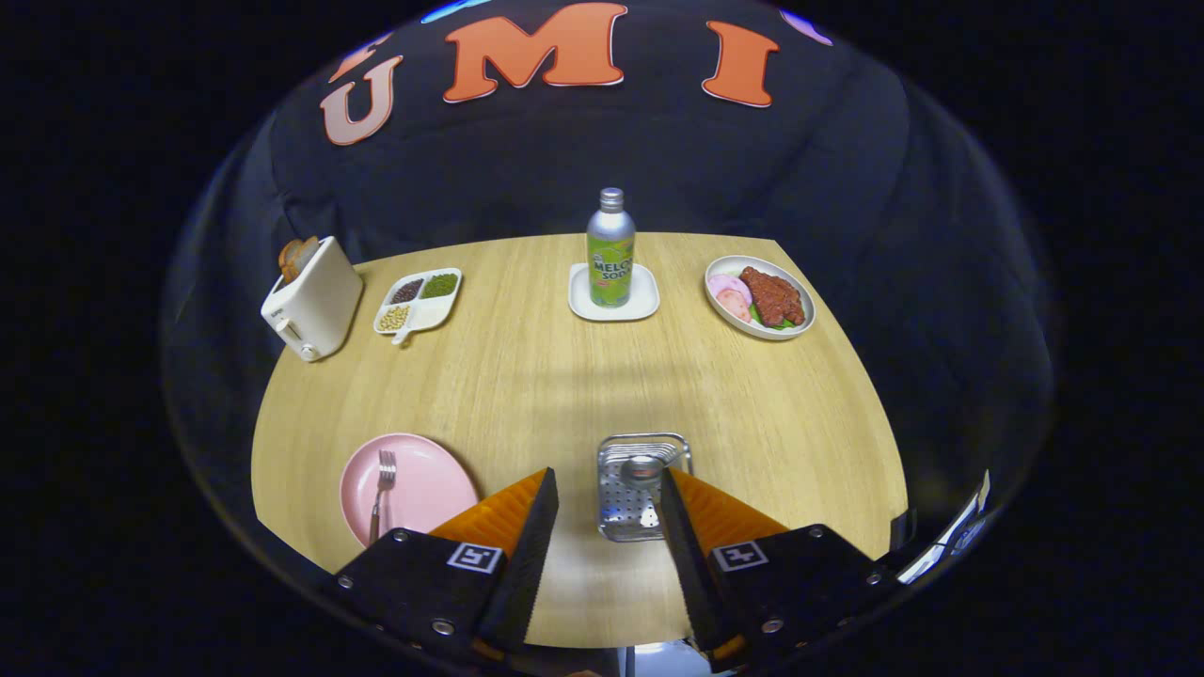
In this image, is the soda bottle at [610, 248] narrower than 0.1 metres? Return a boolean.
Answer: True
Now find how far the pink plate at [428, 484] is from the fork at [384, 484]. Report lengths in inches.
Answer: They're about 2.7 inches apart.
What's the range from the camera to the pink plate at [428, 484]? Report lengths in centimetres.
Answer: Estimated at 27.6 centimetres.
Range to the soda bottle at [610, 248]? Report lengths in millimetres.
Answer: Roughly 353 millimetres from the viewpoint.
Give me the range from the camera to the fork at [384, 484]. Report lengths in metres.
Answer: Looks like 0.264 metres.
